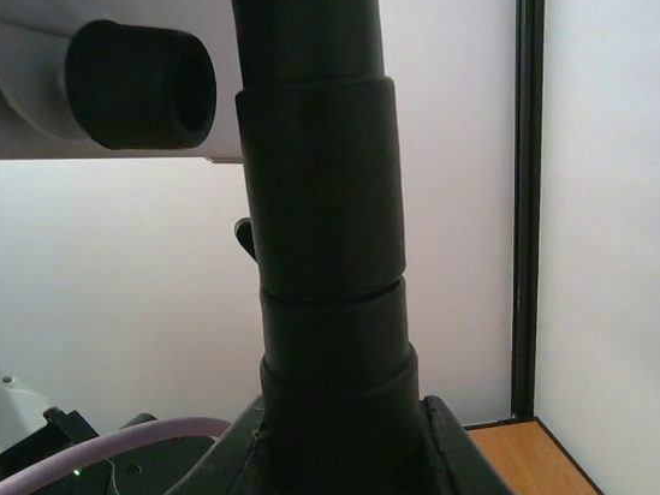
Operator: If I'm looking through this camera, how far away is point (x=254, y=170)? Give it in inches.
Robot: 2.9 inches
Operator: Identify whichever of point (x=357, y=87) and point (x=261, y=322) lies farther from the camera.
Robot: point (x=261, y=322)
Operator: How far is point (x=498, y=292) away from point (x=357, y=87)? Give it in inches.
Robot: 29.9 inches
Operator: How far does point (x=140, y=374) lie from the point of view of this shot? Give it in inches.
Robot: 29.7 inches
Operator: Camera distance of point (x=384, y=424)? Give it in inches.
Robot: 3.0 inches
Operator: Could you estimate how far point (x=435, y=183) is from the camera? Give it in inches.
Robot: 28.4 inches
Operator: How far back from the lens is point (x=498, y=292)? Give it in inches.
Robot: 30.2 inches
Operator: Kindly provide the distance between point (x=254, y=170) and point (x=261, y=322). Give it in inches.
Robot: 27.2 inches
